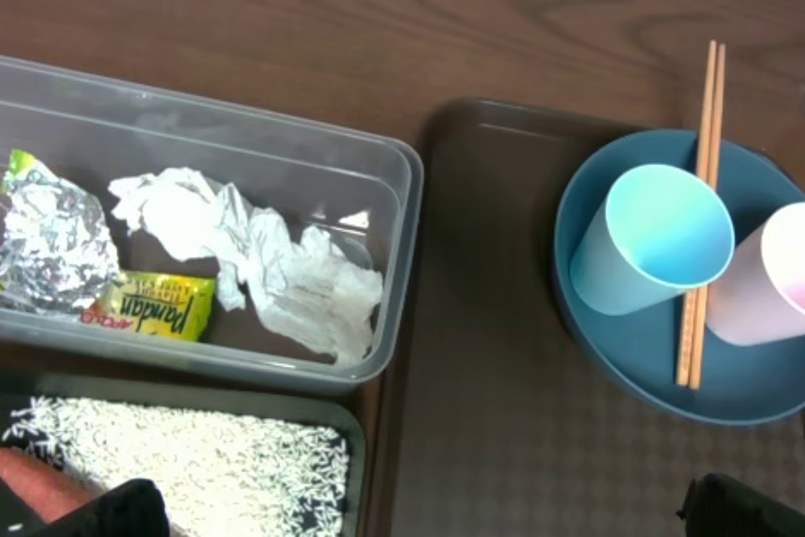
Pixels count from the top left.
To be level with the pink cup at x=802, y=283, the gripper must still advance 25.9cm.
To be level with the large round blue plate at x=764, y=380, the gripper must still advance 23.4cm.
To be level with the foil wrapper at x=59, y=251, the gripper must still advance 23.7cm.
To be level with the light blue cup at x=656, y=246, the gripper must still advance 27.2cm.
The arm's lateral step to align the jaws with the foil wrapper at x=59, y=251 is 21.5cm to the left.
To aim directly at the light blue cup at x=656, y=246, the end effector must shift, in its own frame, down.
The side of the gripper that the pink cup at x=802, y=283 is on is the right.
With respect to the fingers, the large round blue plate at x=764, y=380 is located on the right.
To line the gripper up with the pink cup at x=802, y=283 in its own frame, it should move 24.6cm to the right and 7.1cm down.
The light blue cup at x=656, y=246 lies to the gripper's right.
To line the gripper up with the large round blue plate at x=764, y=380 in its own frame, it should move 22.2cm to the right and 12.8cm down.
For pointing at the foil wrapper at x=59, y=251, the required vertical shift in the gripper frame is down.
